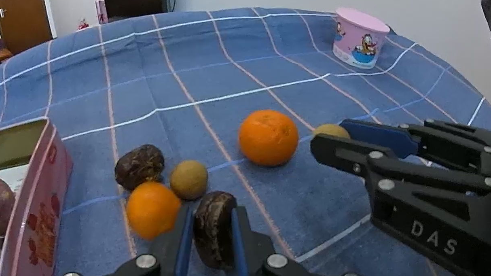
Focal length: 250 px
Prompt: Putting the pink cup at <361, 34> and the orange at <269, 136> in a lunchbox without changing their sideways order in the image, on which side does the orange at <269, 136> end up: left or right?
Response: left

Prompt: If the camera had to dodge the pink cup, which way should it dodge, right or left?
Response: left

